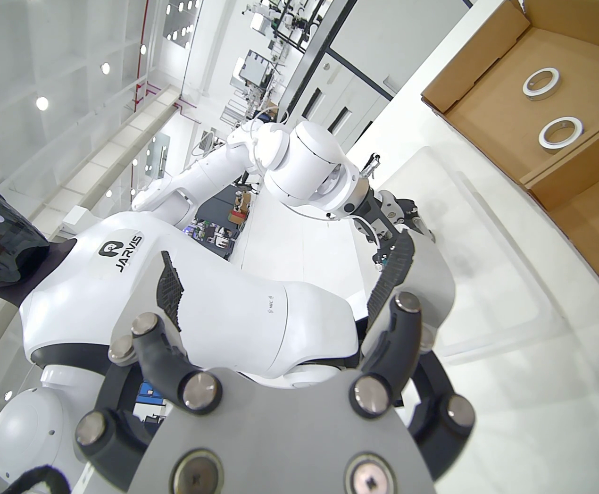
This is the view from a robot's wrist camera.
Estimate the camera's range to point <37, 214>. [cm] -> 355.9 cm
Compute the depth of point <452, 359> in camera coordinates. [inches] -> 12.7 in
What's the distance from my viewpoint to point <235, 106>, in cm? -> 493.7 cm
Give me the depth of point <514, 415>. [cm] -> 24.2 cm
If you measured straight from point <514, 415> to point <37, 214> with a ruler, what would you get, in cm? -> 596.4 cm
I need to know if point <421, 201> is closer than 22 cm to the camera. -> Nope
